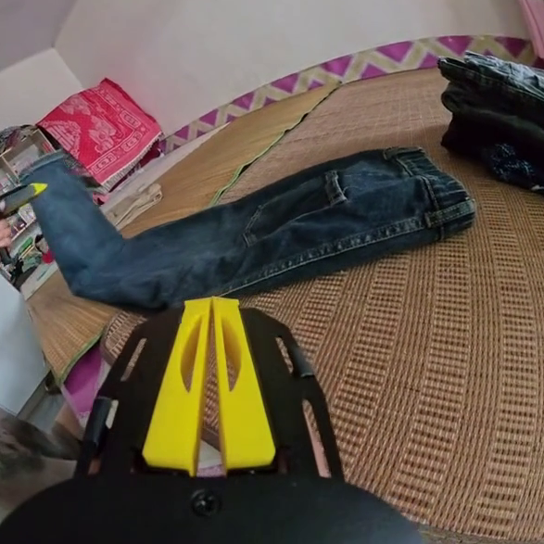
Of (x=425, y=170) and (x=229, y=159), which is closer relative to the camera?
(x=425, y=170)

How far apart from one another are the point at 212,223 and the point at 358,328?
406 mm

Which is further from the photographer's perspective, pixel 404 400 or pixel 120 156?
pixel 120 156

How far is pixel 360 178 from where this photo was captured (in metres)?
0.433

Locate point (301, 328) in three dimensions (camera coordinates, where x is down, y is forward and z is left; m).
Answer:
(0.068, 0.322, -0.038)

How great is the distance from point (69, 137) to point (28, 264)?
1.423 meters

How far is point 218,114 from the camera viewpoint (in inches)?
93.44

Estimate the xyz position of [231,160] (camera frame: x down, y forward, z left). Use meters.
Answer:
(-0.450, 1.016, 0.149)

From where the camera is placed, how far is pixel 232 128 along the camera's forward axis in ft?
6.170

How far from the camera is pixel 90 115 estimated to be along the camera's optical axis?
2.185 m

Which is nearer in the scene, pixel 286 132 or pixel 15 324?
pixel 286 132

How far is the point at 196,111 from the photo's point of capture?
242.1 cm

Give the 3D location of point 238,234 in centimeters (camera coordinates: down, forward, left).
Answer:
(-7.5, 51.4, 6.3)

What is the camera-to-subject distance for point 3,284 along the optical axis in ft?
4.901

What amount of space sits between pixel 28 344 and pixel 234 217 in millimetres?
2470

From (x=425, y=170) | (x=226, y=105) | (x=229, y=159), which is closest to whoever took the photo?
(x=425, y=170)

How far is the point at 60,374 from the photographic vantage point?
15.39 inches

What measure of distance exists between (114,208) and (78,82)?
285.4cm

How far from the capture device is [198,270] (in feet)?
1.414

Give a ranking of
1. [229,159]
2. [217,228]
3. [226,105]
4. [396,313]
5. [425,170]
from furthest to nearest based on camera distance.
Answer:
1. [226,105]
2. [229,159]
3. [217,228]
4. [425,170]
5. [396,313]

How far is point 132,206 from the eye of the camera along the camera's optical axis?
1.120 meters

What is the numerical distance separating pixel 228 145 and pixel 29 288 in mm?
1624

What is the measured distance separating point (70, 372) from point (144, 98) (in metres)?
3.168
